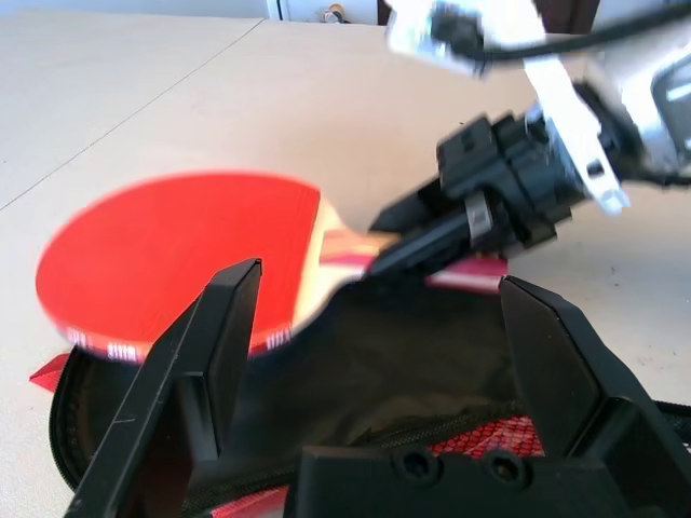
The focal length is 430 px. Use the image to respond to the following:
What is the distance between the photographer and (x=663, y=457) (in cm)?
7.0

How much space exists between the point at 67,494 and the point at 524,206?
0.27 metres

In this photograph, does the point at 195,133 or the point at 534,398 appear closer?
the point at 534,398

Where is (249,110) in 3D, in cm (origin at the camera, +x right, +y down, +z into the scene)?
(-10.9, -17.2, 48.4)

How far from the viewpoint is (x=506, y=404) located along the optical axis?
0.22 metres

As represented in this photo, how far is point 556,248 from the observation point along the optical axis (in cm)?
31.3

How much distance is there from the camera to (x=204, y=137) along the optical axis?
447 mm

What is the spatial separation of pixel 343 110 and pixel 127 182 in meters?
0.23

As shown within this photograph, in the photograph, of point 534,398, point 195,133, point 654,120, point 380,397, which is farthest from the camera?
point 195,133

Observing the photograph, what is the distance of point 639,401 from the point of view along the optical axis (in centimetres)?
7.6

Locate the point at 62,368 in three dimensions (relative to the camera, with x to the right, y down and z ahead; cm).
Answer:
(-17.4, 6.6, 25.9)

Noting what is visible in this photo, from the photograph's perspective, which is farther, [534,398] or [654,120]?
[654,120]

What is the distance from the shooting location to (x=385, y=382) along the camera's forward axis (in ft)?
0.78

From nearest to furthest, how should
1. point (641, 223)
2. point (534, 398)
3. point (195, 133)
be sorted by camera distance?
point (534, 398), point (641, 223), point (195, 133)

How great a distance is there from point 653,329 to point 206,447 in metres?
0.28

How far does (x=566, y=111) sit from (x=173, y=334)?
0.17 m

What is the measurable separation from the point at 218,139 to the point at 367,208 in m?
0.19

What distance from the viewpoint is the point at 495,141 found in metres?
0.19

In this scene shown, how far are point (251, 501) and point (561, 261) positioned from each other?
252 millimetres

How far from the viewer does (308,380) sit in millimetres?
241

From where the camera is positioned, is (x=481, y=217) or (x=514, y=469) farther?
(x=481, y=217)

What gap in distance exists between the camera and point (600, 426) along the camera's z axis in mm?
81

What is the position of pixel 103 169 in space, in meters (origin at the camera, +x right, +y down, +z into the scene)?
(-0.237, -0.090, 0.413)
